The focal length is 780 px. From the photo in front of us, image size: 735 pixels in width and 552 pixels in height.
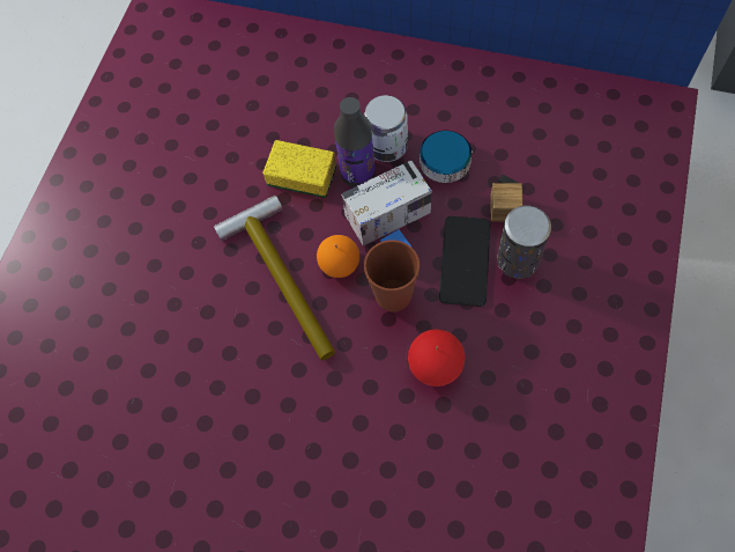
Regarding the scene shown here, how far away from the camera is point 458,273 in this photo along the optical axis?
120.4 centimetres

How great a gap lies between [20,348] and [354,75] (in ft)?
2.328

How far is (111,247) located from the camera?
1266 mm

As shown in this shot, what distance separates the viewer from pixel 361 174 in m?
1.250

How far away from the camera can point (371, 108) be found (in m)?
1.231

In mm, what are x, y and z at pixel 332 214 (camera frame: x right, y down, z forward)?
(-57, -100, 1268)

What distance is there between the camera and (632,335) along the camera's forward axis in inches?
45.54

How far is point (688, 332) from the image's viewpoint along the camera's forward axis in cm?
201.5

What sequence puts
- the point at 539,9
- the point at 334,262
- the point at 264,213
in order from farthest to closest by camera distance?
the point at 539,9 → the point at 264,213 → the point at 334,262

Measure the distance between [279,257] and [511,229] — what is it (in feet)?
1.193

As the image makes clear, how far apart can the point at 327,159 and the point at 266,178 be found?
10.5cm

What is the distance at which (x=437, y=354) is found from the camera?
1083 mm

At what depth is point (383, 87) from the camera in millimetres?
1367

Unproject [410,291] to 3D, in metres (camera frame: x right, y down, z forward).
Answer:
(0.063, 0.022, 1.130)

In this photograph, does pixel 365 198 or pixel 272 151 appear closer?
pixel 365 198

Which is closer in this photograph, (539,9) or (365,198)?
(365,198)

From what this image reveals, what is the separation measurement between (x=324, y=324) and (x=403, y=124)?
0.341m
